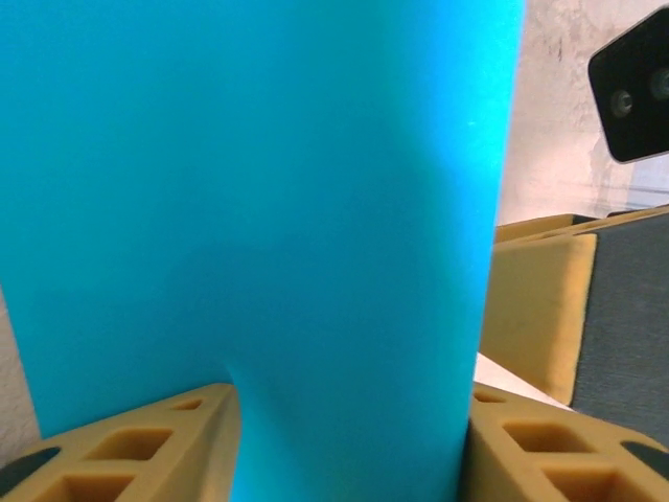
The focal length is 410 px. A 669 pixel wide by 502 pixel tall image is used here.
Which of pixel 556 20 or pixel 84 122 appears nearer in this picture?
pixel 84 122

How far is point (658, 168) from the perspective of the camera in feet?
1.688

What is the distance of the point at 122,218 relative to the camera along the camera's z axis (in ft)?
0.218

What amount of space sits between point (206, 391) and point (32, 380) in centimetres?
2.8

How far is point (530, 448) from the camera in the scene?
0.073 metres

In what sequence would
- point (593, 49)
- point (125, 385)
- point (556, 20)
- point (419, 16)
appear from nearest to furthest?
point (419, 16), point (125, 385), point (556, 20), point (593, 49)

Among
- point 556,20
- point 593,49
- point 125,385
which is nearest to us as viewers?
point 125,385

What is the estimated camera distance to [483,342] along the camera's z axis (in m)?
0.095

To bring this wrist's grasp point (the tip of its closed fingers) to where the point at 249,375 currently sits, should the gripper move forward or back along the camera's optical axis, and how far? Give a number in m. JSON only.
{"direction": "back", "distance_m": 0.019}

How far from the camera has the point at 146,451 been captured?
0.072 m

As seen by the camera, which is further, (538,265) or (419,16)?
(538,265)

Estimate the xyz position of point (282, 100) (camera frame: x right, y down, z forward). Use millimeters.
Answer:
(-7, -22, 60)

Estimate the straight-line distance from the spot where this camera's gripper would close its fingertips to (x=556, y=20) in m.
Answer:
0.216

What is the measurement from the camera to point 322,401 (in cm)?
7.1

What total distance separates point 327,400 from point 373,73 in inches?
2.09

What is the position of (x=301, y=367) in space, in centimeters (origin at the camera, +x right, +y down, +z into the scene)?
(-0.5, 2.1, 7.1)

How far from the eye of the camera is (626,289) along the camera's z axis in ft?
0.266

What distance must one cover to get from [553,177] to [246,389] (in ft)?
0.808

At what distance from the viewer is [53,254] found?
64 millimetres

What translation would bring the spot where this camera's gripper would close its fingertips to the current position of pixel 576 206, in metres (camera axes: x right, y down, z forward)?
(0.193, -0.067, 0.224)

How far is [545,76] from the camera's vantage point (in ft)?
0.678

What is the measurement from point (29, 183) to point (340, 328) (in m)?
0.053

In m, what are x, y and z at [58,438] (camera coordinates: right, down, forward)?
(-0.046, 0.032, 0.067)

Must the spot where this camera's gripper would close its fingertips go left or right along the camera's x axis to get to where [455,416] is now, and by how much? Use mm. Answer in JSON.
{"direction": "right", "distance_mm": 20}

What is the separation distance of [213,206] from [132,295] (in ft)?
0.070

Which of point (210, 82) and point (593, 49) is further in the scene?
point (593, 49)
